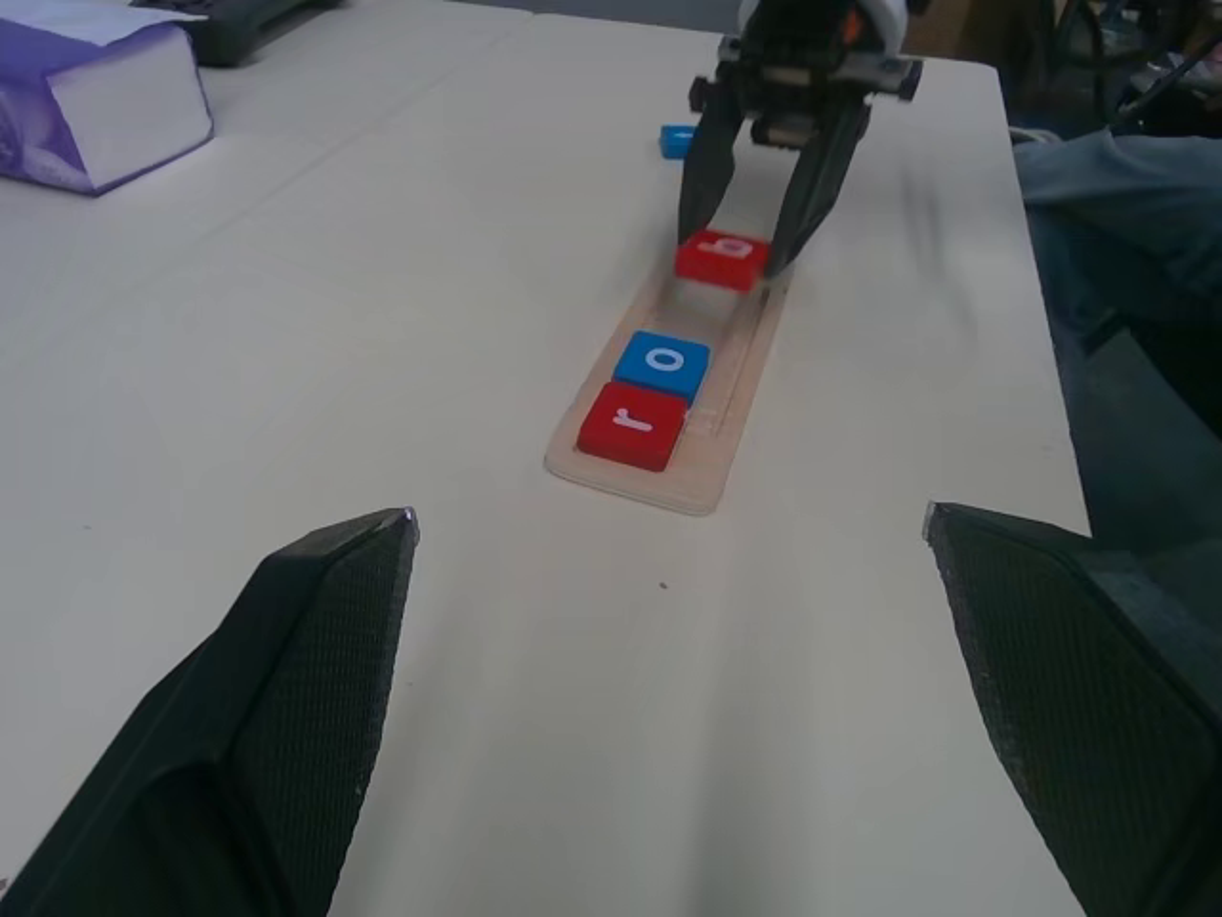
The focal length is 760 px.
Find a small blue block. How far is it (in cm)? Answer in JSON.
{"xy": [663, 363], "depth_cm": 27.8}
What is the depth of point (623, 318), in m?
0.308
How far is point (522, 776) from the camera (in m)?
0.177
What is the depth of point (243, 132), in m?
0.417
